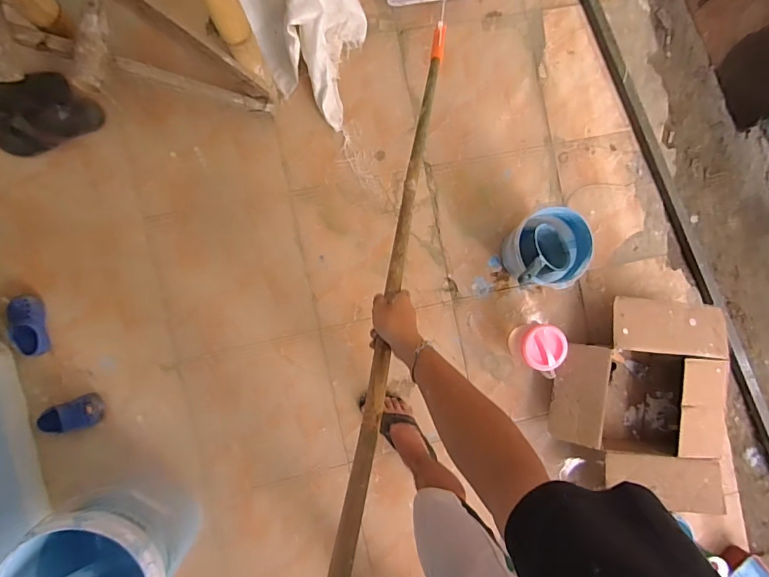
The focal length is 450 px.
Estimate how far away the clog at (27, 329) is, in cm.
119.5
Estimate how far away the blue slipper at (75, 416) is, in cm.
121.0
